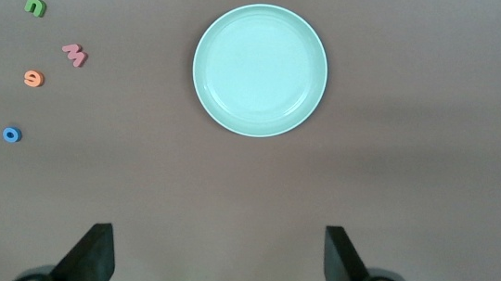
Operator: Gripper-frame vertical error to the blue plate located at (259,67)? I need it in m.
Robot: Up by 0.070 metres.
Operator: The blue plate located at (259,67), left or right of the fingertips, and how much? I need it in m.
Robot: Right by 0.034 metres.
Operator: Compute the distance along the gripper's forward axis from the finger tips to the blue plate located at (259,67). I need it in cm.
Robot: ~39.6 centimetres.
